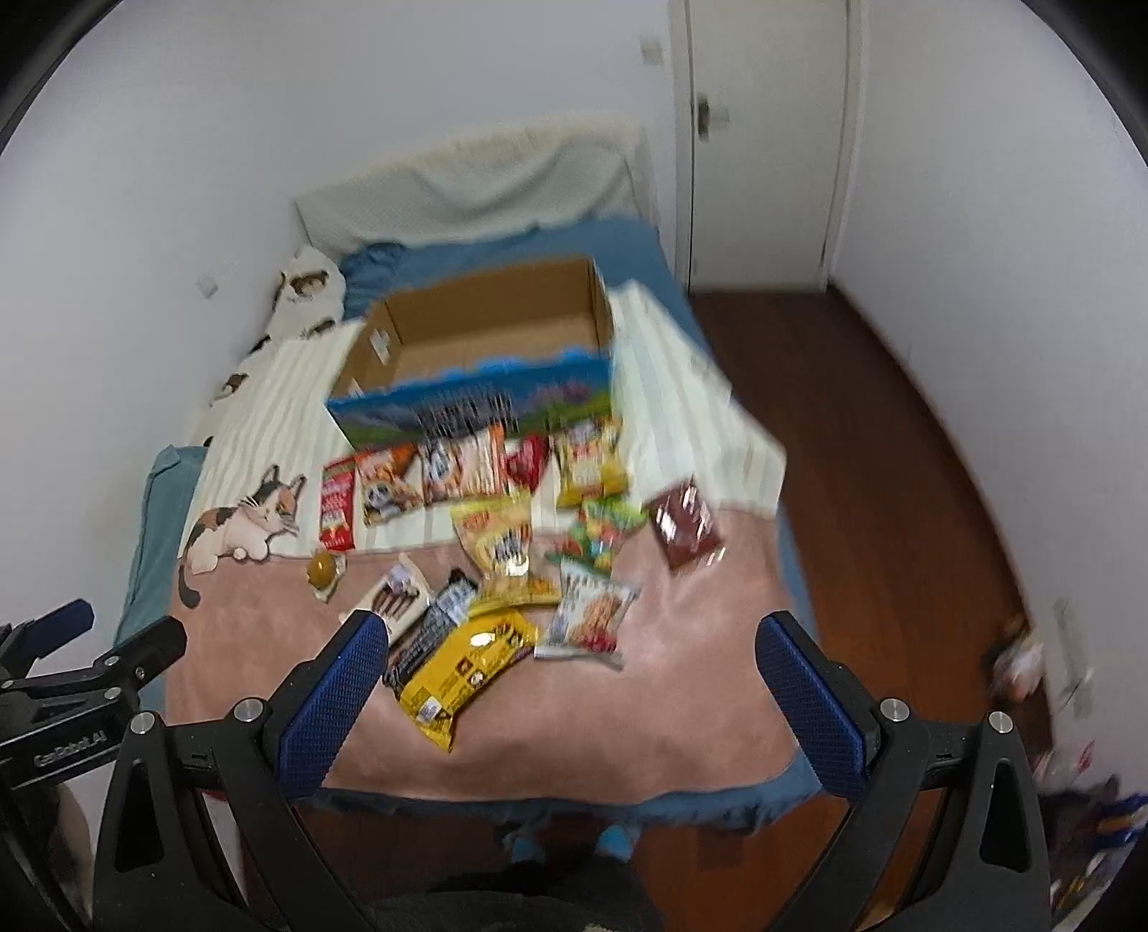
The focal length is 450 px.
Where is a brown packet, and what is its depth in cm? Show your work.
Position in the image: (686, 528)
Opposite edges: (667, 490), (700, 562)
Size in the image = √((700 - 667)² + (562 - 490)²) = 79 px
True size ≈ 8.1 cm
Distance from the camera = focal length · true size / size in the image = 450 · 8.1 / 79 = 46.1 cm
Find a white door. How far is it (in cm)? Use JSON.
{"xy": [765, 137], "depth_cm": 133.6}
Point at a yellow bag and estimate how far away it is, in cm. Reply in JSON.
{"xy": [467, 664], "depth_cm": 39.2}
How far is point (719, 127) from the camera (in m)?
1.322
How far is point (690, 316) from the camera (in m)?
1.166
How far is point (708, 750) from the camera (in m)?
0.366
